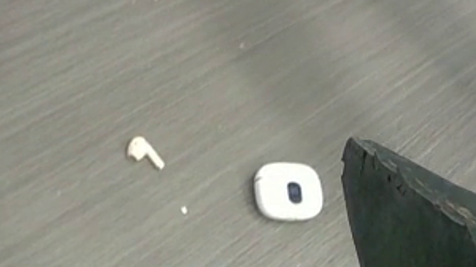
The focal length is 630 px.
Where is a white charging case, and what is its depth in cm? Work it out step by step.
Pixel: (289, 188)
Edges: (256, 191), (321, 191)
Size in pixels = 321 − 256 = 65 px
Physical size ≈ 5.2 cm
Depth = focal length × physical size ÷ size in pixels = 630 × 5.2 ÷ 65 = 50.4 cm
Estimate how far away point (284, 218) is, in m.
0.479
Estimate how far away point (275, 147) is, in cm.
52.6
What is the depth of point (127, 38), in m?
0.553
